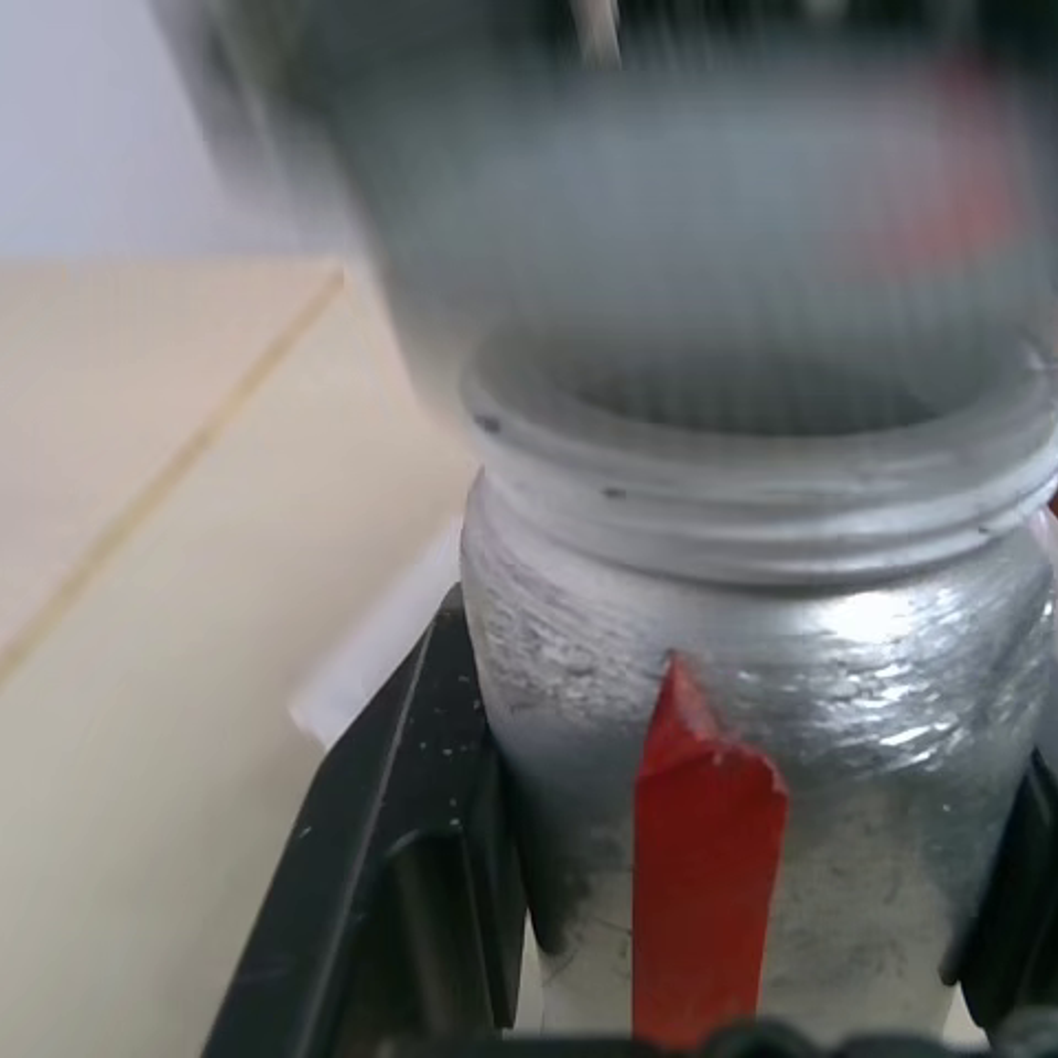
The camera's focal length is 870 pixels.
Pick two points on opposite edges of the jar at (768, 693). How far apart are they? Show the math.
True span ≈ 4.0 cm
Endpoints: (486, 696), (1044, 692)
Apparent span = √((1044 - 486)² + (696 - 692)²) = 558 px
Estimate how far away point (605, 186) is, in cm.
6.8
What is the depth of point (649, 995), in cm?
6.5
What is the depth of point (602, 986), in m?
0.070
